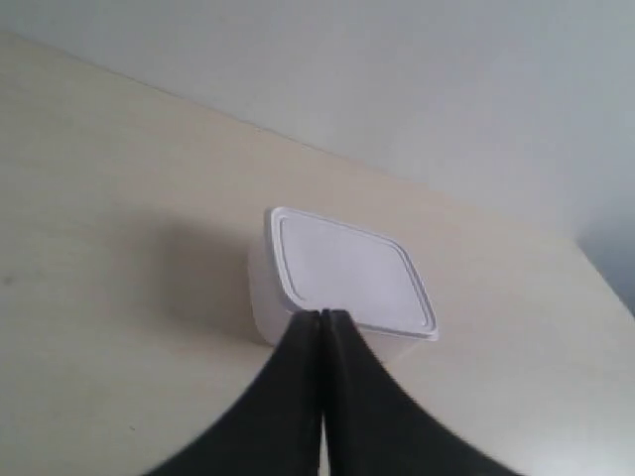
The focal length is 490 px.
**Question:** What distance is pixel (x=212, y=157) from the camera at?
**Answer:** approx. 60.8 cm

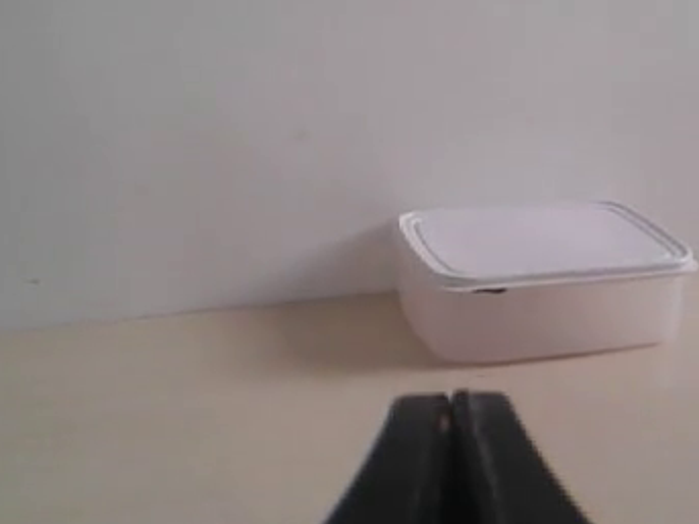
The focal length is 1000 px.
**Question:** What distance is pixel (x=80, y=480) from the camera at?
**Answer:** approx. 52.6 cm

